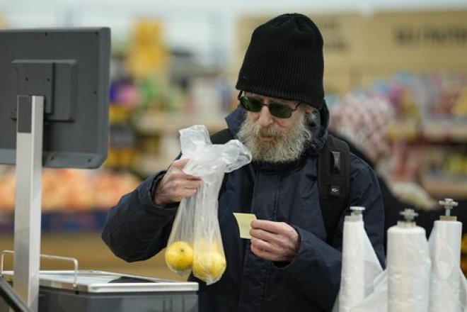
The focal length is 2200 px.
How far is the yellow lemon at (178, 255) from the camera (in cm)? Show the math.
Endpoints: (179, 241), (179, 273)
Actual span: about 8.6 cm
Span in pixels = 273 - 241 = 32 px
Depth = focal length * actual span / span in pixels = 2200 * 8.6 / 32 = 591.2 cm
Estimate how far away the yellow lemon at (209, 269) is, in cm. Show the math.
Endpoints: (192, 267), (225, 267)
Actual span: about 9.1 cm
Span in pixels = 225 - 192 = 33 px
Depth = focal length * actual span / span in pixels = 2200 * 9.1 / 33 = 606.7 cm
